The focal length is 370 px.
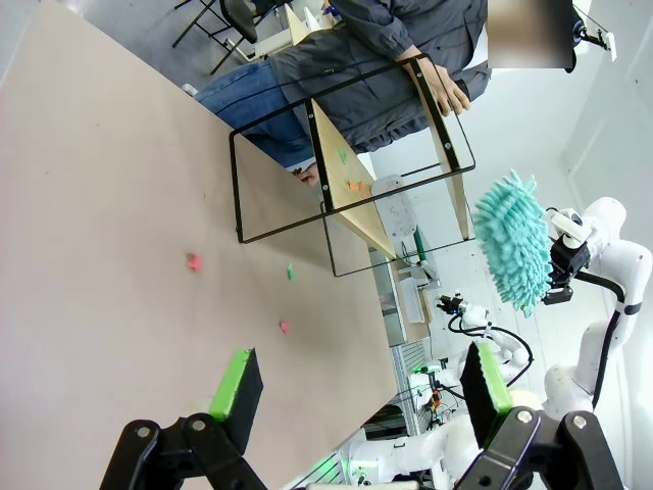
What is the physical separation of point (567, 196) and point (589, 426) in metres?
3.951

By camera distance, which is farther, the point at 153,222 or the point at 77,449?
the point at 153,222

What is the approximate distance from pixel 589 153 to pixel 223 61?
304.7 centimetres

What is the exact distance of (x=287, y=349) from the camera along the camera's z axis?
60.3cm

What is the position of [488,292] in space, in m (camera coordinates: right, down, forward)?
(1.617, 0.418, 3.446)

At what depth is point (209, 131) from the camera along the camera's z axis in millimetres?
560

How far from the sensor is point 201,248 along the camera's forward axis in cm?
47.0

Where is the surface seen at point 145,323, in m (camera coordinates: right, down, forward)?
(-0.187, 0.075, 0.347)

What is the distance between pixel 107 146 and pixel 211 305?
0.772ft

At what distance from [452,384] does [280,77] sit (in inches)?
80.08

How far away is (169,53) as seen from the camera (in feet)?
5.758

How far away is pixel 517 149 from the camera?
301.5 centimetres

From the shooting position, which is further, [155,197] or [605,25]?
[605,25]

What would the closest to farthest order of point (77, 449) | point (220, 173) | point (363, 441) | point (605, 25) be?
point (77, 449), point (220, 173), point (363, 441), point (605, 25)

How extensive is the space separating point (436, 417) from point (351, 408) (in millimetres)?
1873

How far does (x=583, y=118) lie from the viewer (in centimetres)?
244.0

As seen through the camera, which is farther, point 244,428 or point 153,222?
point 153,222

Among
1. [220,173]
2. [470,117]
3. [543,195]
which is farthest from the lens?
[543,195]

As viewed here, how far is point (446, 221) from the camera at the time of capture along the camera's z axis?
3.615 m

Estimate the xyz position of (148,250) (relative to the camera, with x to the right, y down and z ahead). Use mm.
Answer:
(-197, 0, 378)

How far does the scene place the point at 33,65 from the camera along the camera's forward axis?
25.5 cm

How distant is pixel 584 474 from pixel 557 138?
3.593 meters

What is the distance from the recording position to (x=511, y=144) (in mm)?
2936
